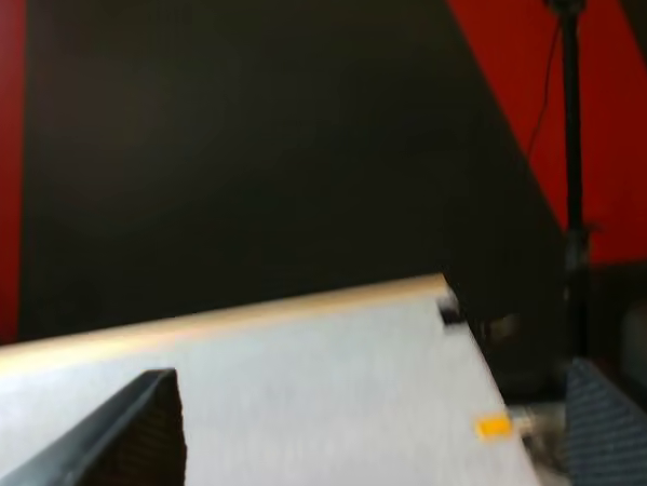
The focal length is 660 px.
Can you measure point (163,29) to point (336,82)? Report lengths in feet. 1.1 ft
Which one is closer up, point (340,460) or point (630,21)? Point (340,460)
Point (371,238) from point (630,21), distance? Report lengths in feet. 2.1 ft
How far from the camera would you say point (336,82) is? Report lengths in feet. 4.3 ft
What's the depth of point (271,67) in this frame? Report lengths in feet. 4.3 ft
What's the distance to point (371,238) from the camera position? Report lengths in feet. 4.5 ft
